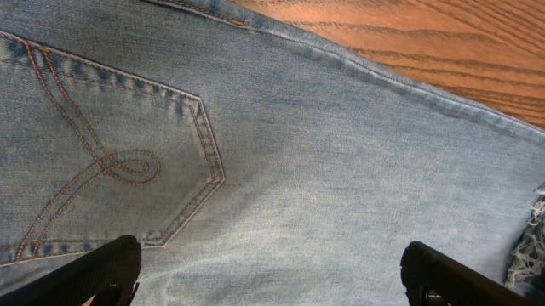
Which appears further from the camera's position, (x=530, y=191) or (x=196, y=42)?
(x=530, y=191)

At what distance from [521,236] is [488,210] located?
2.68 inches

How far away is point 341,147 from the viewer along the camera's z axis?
217 mm

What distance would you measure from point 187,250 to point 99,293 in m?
0.15

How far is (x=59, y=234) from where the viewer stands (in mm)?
195

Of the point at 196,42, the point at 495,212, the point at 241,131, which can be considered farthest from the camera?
the point at 495,212

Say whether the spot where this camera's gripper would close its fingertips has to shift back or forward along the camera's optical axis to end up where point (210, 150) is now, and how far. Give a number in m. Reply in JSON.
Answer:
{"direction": "forward", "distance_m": 0.101}

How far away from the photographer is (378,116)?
21.4 cm

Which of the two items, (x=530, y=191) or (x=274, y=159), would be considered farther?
(x=530, y=191)

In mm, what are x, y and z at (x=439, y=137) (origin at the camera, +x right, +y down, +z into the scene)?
(141, -14, 232)

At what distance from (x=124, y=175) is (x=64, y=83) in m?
0.07

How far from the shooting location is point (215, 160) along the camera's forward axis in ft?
0.65

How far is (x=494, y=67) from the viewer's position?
0.725 ft

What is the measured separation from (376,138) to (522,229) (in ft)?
0.72

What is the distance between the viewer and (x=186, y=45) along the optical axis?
17.1 cm

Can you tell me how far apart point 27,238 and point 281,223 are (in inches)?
7.17

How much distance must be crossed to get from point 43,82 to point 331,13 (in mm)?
184

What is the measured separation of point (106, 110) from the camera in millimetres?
174

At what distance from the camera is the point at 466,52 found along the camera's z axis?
8.32 inches

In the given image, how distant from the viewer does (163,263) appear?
0.22 m

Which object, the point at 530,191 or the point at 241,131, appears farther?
the point at 530,191

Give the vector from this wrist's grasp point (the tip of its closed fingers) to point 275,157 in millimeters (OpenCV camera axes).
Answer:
(2, -31, 113)

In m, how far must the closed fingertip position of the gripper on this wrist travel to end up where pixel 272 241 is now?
0.14

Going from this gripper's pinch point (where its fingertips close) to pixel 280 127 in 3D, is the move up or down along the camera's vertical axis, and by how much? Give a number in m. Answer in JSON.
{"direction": "up", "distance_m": 0.053}

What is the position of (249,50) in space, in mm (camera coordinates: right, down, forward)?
(-16, -67, 179)

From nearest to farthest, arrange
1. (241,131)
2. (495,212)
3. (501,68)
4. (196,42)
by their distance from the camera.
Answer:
(196,42), (241,131), (501,68), (495,212)

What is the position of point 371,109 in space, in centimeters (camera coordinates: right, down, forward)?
(7.5, -3.4, 21.1)
